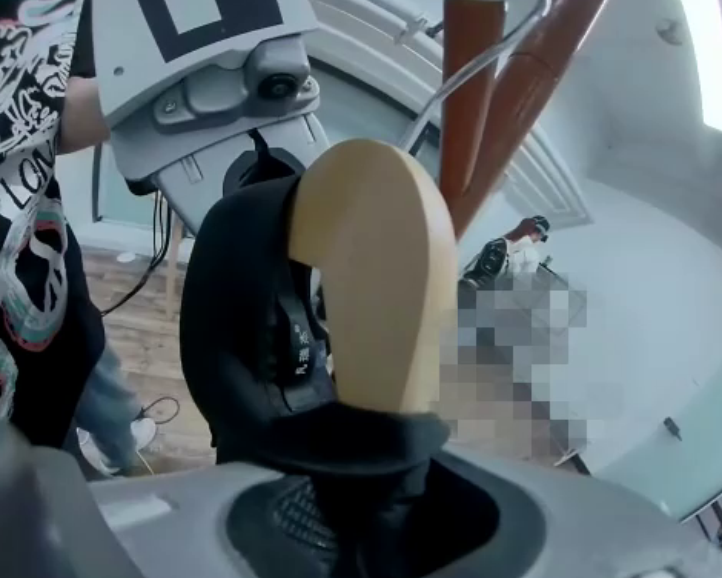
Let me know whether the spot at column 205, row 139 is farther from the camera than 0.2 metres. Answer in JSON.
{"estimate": false}

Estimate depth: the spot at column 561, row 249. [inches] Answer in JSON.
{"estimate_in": 87.3}

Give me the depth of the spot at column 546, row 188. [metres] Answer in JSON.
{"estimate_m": 2.077}

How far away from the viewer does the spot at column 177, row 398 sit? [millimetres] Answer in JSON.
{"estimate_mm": 920}

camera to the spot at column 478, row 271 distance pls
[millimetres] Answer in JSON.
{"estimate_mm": 1851}

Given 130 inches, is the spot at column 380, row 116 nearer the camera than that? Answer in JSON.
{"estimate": true}

